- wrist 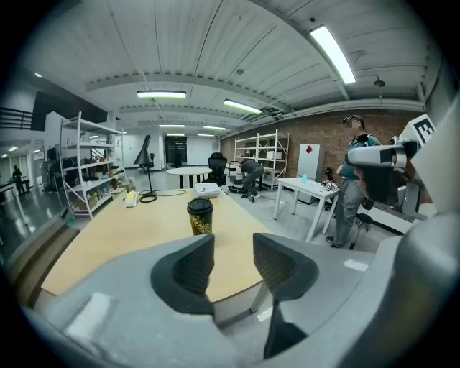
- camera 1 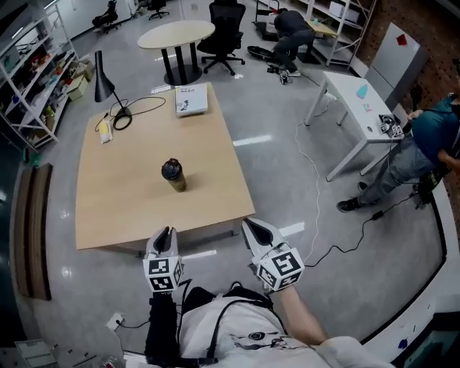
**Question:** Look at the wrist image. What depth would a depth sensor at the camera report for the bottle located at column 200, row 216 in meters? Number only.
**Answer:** 0.34

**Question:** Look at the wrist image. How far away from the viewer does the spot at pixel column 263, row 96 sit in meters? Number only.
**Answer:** 2.28

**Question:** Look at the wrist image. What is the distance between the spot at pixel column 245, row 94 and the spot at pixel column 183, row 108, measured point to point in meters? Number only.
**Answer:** 2.17

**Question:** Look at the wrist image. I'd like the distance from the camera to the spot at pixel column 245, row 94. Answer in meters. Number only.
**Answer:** 2.11

